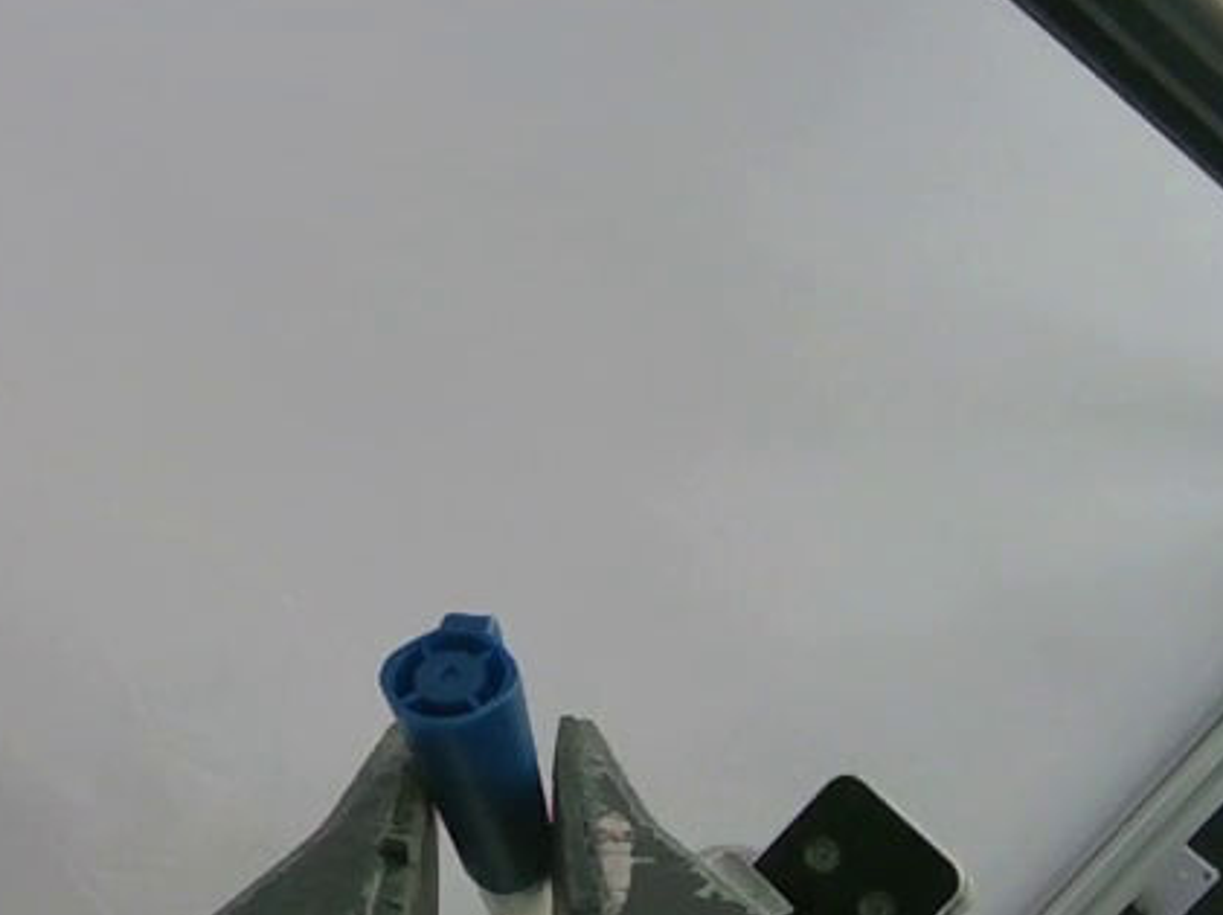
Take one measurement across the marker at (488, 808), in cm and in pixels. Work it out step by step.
True span ≈ 1.1 cm
Edges: (446, 828), (542, 785)
Span in the image = √((542 − 446)² + (828 − 785)²) = 105 px
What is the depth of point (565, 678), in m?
0.774
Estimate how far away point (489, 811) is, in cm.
12.7
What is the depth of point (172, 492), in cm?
77.6
